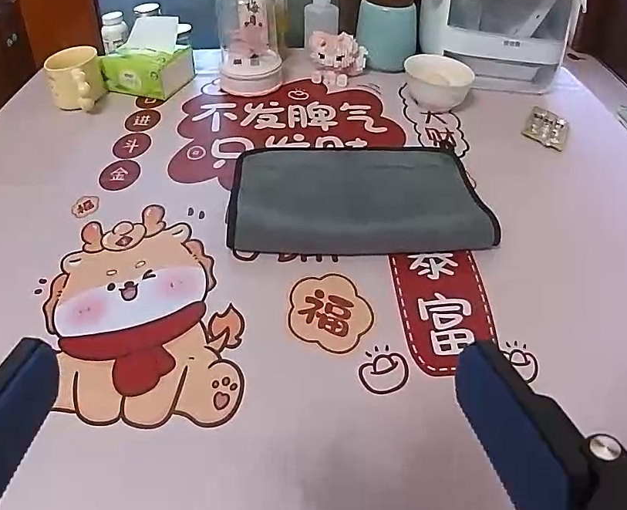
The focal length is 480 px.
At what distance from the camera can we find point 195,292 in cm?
46.5

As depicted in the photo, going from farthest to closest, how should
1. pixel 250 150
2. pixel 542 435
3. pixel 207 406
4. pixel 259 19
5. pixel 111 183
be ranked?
pixel 259 19
pixel 250 150
pixel 111 183
pixel 207 406
pixel 542 435

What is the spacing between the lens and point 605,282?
492 millimetres

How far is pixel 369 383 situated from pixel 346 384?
20mm

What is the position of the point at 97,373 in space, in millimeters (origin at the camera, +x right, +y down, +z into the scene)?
(-193, 112, 393)

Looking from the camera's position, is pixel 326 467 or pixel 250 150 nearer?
pixel 326 467

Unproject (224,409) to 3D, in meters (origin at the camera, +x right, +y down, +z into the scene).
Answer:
(-0.072, 0.132, 0.382)

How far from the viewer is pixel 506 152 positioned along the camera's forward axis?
0.656 m

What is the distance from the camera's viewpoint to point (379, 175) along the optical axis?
0.592 metres

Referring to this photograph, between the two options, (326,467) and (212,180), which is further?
(212,180)

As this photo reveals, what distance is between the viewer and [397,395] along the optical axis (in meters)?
0.400

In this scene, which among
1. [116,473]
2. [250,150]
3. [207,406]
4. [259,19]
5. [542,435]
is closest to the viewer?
[542,435]

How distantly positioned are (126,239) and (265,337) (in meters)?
0.204

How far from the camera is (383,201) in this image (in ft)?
1.797

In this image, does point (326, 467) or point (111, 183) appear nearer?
point (326, 467)

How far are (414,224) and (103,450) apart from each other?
1.258 ft

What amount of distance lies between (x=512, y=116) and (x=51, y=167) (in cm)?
73.2

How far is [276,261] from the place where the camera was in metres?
0.497

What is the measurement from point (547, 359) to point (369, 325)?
18.5 centimetres

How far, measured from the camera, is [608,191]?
0.606 metres

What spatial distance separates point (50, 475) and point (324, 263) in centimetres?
33.7

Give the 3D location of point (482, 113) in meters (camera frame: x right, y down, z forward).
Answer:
(0.286, -0.226, 0.730)

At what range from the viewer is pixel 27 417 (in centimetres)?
8.3
